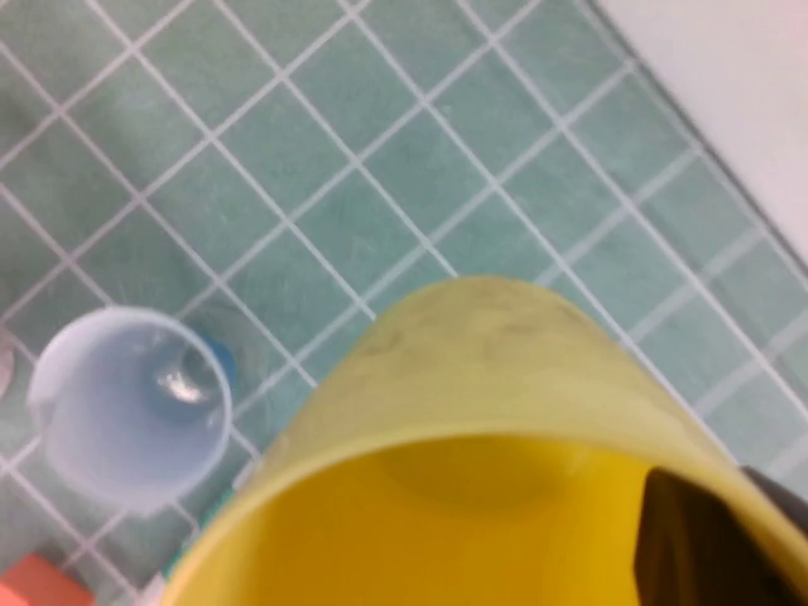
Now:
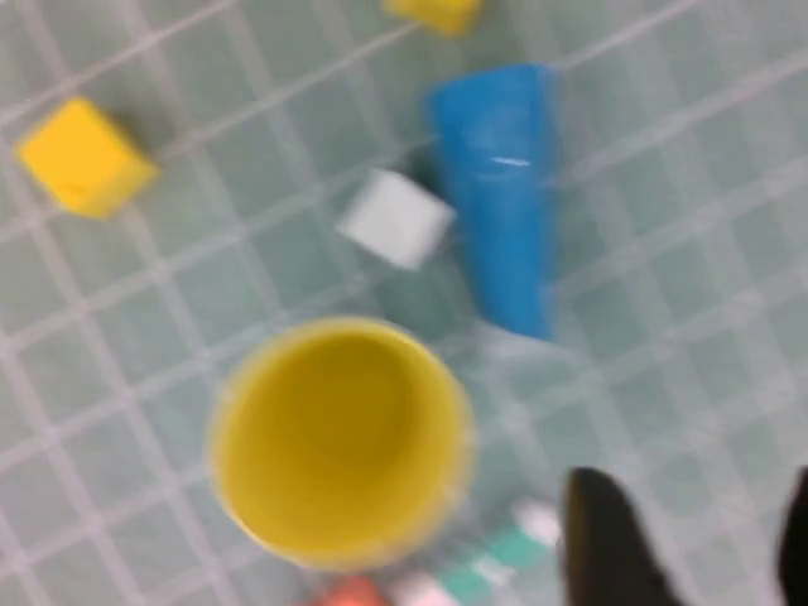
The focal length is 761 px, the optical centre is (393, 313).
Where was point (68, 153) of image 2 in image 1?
out of view
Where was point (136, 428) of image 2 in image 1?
out of view
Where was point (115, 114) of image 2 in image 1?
out of view
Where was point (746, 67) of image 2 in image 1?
out of view
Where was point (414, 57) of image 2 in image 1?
out of view
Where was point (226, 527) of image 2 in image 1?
out of view
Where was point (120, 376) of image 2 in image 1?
out of view
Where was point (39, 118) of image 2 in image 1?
out of view
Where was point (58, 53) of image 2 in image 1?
out of view
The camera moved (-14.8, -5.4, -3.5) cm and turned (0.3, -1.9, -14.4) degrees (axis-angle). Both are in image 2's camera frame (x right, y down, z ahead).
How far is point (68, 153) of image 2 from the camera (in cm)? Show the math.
Match in image 1: out of view, so can't triangulate
Depth ~ 32.8 cm
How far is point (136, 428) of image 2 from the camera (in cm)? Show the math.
Match in image 1: out of view, so can't triangulate
Depth ~ 37.9 cm
